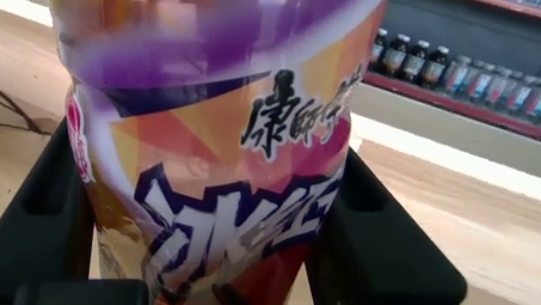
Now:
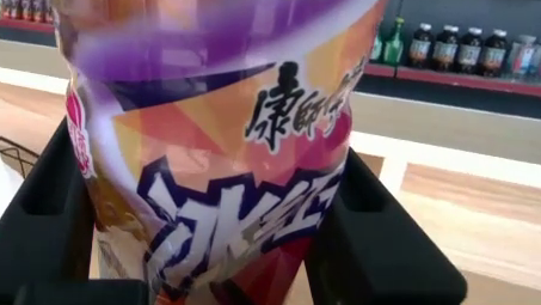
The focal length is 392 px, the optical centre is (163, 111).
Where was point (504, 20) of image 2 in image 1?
[449, 39]
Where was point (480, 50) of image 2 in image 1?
[424, 63]
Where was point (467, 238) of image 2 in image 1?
hidden
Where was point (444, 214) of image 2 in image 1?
hidden
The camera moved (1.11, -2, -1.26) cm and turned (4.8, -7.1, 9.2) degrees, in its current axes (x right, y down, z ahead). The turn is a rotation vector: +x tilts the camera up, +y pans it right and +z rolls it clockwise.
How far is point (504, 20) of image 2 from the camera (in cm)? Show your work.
In image 1: (449, 39)
Lens distortion: small
With the camera's turn undone = (449, 39) rotated by (-4.8, 7.1, -9.2) degrees = (510, 14)
Parallax in x = 510 − 504 = 6 px, too small to triangulate
Depth by eye ≈ 148.9 cm
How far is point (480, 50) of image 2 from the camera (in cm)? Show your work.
In image 1: (424, 63)
Lens distortion: small
With the camera's turn undone = (424, 63) rotated by (-4.8, 7.1, -9.2) degrees = (487, 44)
Parallax in x = 487 − 480 = 7 px, too small to triangulate
Depth by eye ≈ 137.7 cm
